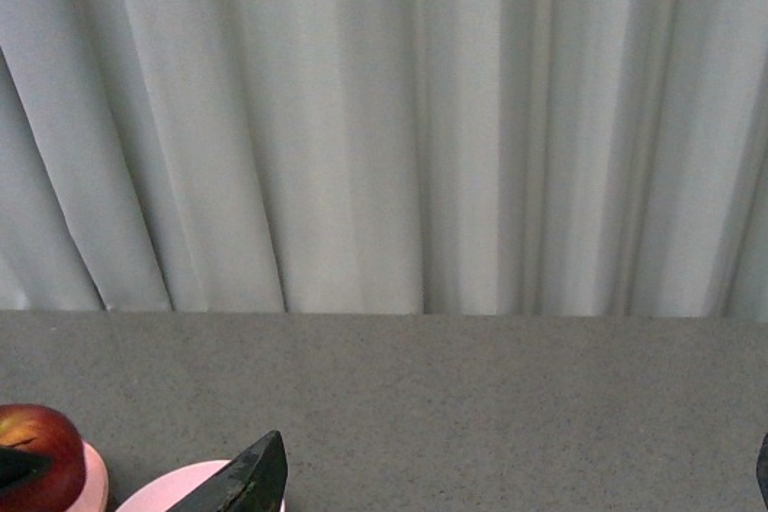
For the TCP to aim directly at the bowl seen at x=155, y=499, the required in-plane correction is 23.3 centimeters to the left and 25.5 centimeters down.
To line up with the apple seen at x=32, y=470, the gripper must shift left.
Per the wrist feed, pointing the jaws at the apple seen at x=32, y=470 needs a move down.
